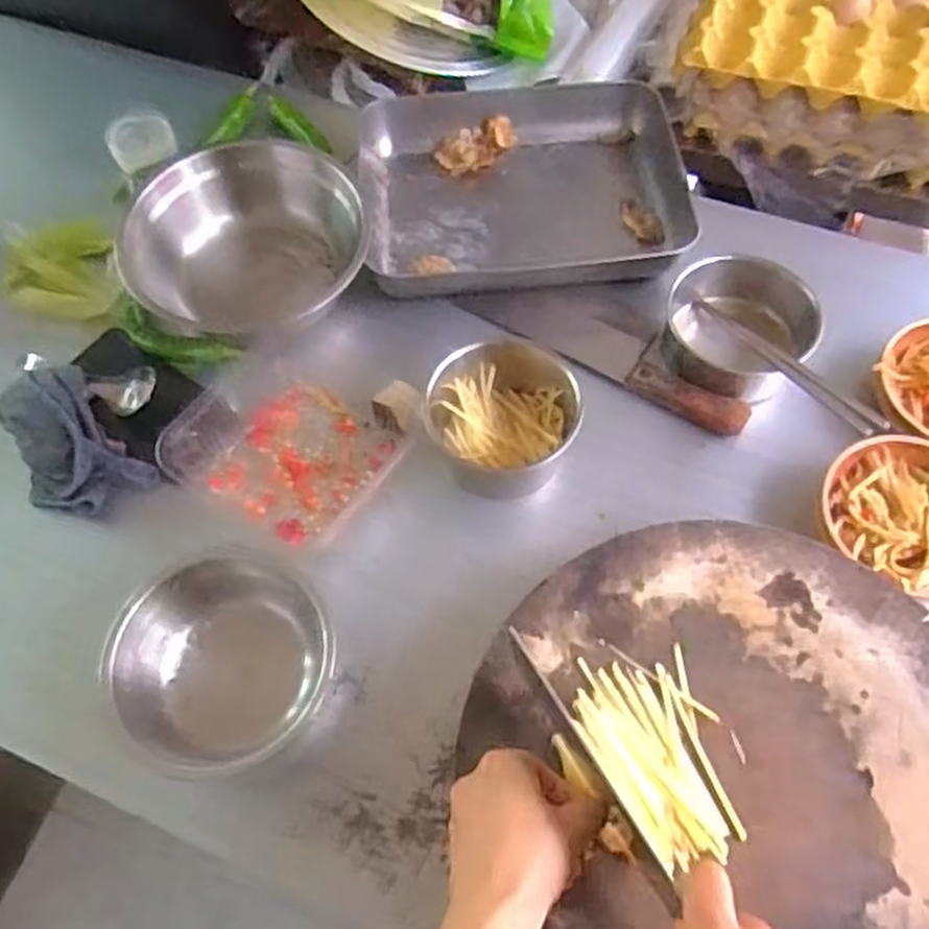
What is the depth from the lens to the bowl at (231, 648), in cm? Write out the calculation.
Edges: (100, 661), (335, 661)
True size across the view ≈ 16.0 cm
Size in the image = 335 − 100 = 235 px
Focal length ≈ 820 px
Distance = focal length × true size ÷ size in the image = 820 × 16.0 ÷ 235 = 55.8 cm
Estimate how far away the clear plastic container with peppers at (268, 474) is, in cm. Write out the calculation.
Edges: (155, 444), (412, 444)
True size across the view ≈ 20.4 cm
Size in the image = 412 − 155 = 257 px
Distance = focal length × true size ÷ size in the image = 820 × 20.4 ÷ 257 = 65.1 cm
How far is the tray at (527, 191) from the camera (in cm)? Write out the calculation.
Edges: (362, 200), (686, 174)
True size across the view ≈ 31.3 cm
Size in the image = √((686 − 362)² + (200 − 174)²) = 325 px
Distance = focal length × true size ÷ size in the image = 820 × 31.3 ÷ 325 = 79.0 cm
